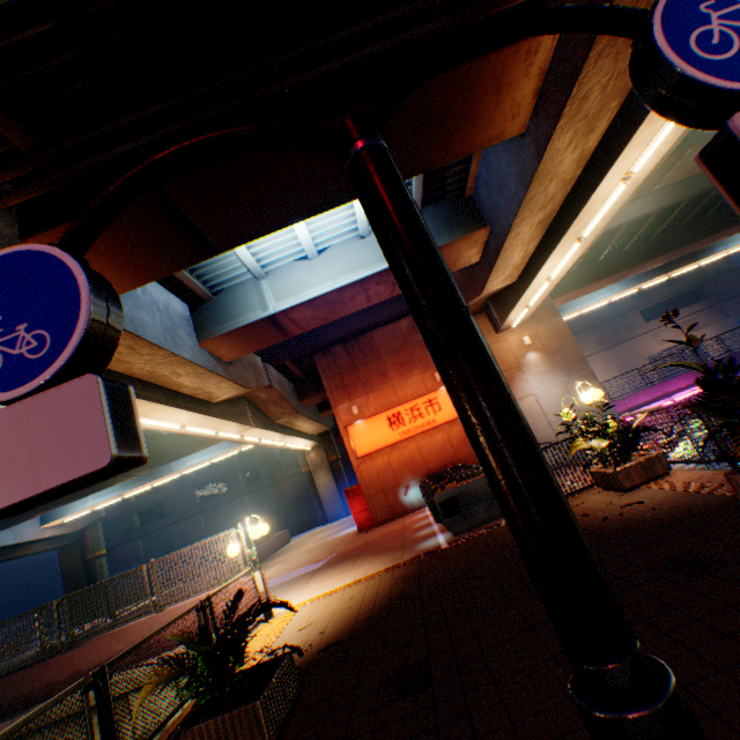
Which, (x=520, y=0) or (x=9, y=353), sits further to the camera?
(x=520, y=0)

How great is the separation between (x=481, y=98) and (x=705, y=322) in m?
50.8

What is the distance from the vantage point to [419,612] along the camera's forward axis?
5.48m

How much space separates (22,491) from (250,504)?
45.0 metres

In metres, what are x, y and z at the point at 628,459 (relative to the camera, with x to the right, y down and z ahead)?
(5.34, 1.85, 7.65)

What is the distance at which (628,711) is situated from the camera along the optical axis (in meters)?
0.79

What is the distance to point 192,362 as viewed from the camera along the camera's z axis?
10.5 metres

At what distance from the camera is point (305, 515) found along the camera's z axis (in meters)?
40.8

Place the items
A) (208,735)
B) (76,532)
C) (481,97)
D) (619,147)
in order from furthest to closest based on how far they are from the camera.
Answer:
1. (76,532)
2. (619,147)
3. (481,97)
4. (208,735)

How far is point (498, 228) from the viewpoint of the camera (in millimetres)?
10828

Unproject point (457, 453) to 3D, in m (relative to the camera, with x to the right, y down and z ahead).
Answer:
(4.06, 3.90, 17.22)

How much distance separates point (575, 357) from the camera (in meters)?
17.8

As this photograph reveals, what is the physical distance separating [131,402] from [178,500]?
160 ft

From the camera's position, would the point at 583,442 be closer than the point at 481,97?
No

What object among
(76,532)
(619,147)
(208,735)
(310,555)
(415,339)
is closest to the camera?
(208,735)

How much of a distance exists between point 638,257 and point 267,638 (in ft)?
87.5

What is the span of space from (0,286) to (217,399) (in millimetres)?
13662

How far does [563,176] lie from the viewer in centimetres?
884

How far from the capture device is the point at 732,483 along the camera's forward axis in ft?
15.2

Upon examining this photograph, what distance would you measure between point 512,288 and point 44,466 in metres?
15.6

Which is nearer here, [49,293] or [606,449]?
[49,293]

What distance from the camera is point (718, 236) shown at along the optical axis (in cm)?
2309

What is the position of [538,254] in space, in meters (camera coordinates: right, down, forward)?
(5.49, -3.76, 12.08)
